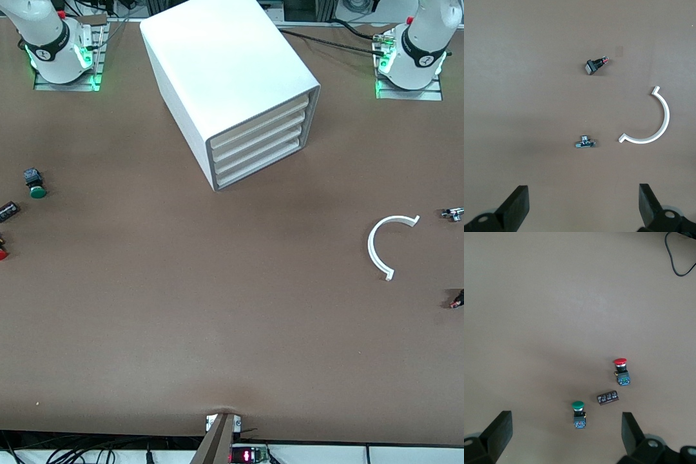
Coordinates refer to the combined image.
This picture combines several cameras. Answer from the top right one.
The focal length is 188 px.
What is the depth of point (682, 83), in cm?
54.0
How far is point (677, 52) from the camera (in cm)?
52.8
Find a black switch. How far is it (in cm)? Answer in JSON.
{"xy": [595, 64], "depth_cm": 50.0}
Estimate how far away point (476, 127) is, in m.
0.576
